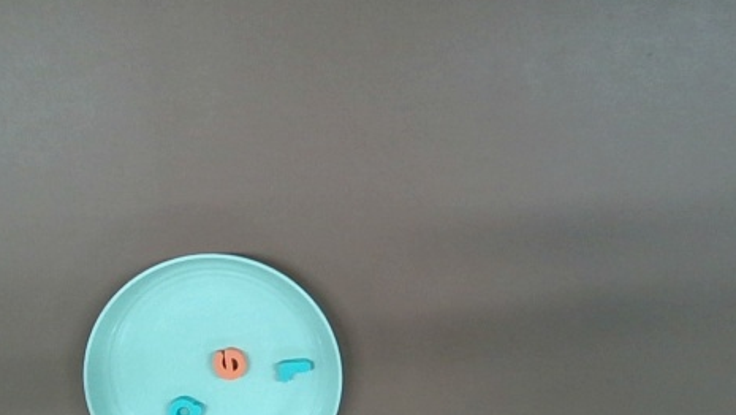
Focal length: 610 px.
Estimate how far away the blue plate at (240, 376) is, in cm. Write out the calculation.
True size ≈ 19.7 cm
Endpoints: (84, 376), (341, 376)
Size in pixels = 341 - 84 = 257 px
Distance from the camera = focal length × true size / size in pixels = 610 × 19.7 / 257 = 46.8 cm
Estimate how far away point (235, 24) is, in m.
0.450
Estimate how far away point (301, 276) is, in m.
0.481
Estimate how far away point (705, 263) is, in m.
0.479
